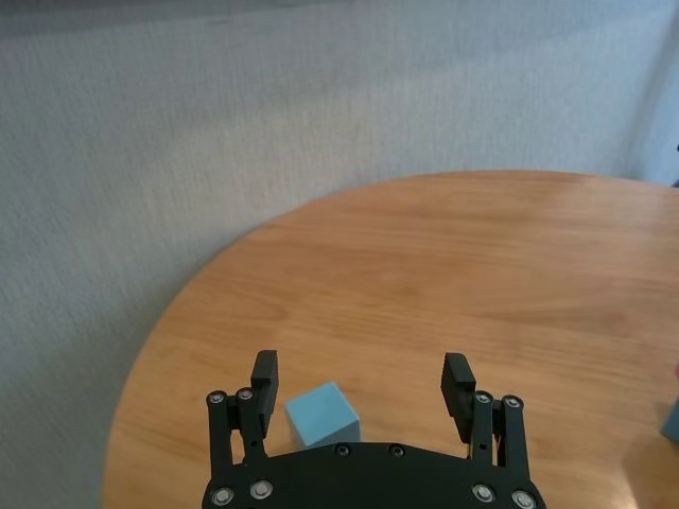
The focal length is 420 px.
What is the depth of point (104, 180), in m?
0.35
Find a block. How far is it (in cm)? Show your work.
Position in the image: (320, 415)
Edges: (291, 426), (353, 409)
Span in the image = √((353 - 291)² + (426 - 409)²) = 64 px
True span ≈ 3.3 cm
Distance = focal length × true span / span in the image = 420 × 3.3 / 64 = 21.7 cm
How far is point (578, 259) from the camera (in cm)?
35.8
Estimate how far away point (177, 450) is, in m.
0.24
